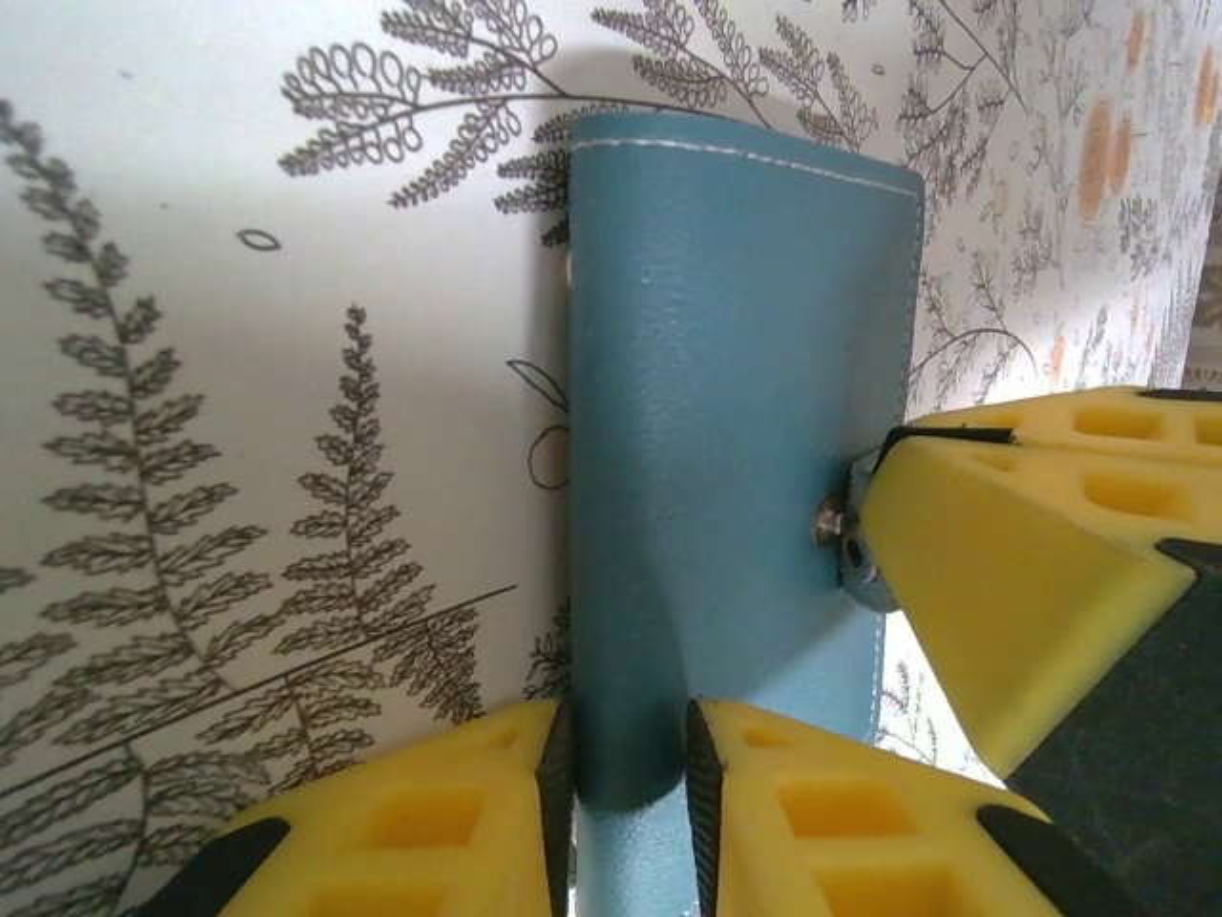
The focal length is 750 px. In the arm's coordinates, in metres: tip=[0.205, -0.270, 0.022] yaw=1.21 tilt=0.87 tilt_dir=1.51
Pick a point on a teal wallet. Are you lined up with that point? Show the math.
Teal wallet: pixel (749, 256)
Going straight down, the gripper lands at: (631, 732)
Error right in the image ≈ 0.016 m
Error up in the image ≈ 0.059 m
Image right, in the arm's axes = (cos(yaw), sin(yaw)) = (cos(1.21), sin(1.21)) = (0.353, 0.936)
Image up, in the arm's axes = (-sin(yaw), cos(yaw)) = (-0.936, 0.353)
Move = error right × image right + error up × image up = 0.016 × (0.353, 0.936) + 0.059 × (-0.936, 0.353) = (-0.050, 0.036) m
Goal = tip + move = (0.205, -0.270) + (-0.050, 0.036) = (0.155, -0.234) m
Length of the move = √((-0.050)² + 0.036²) = 0.062 m
Lined up (within 0.02 m)? 0.062 ≥ 0.02, so no
